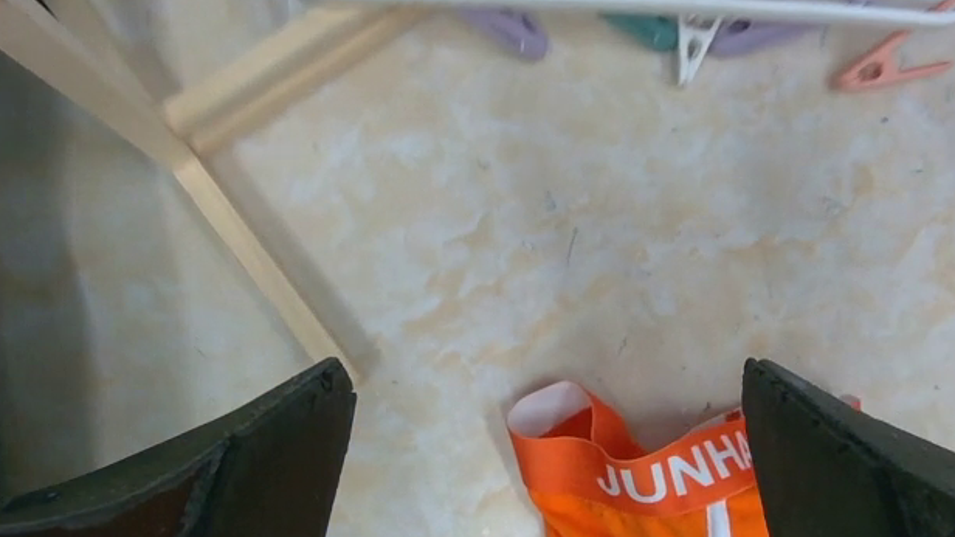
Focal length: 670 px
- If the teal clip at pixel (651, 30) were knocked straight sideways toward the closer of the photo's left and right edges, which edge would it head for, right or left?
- Right.
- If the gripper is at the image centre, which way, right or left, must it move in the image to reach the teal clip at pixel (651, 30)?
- Right.
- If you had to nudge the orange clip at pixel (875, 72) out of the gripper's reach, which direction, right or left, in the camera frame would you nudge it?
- Right.
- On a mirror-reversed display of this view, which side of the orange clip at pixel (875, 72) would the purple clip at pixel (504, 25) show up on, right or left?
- Right.
